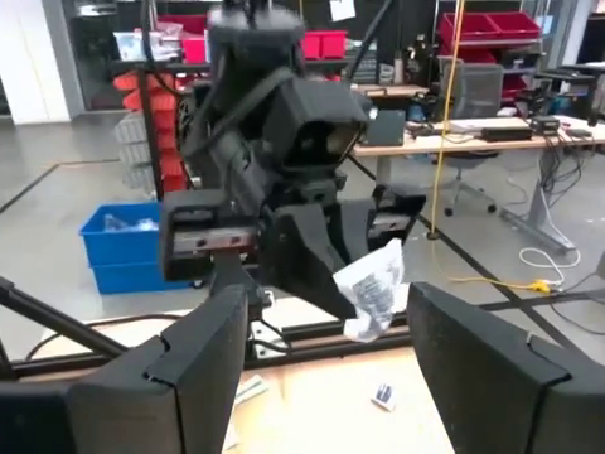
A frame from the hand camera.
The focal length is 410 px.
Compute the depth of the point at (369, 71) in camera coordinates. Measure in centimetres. 537.5 cm.
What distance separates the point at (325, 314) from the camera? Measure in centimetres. 79.7 cm.
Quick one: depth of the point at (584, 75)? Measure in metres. 4.793 m.
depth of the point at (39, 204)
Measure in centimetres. 346.4 cm.
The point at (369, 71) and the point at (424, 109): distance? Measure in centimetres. 270.8 cm.
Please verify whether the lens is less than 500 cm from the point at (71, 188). Yes.
